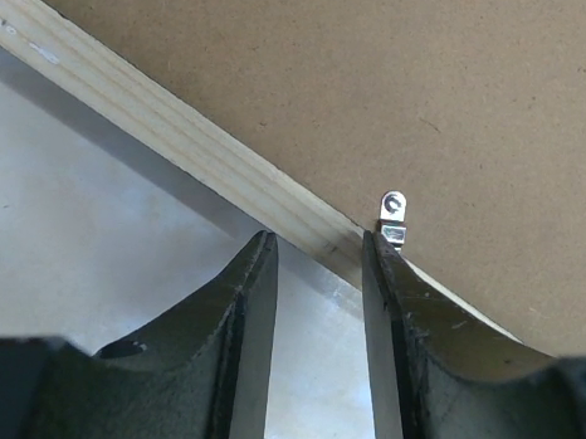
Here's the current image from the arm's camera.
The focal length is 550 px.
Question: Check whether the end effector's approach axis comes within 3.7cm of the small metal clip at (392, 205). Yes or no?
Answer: Yes.

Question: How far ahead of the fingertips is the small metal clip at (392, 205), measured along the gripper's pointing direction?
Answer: Close to 0.7in.

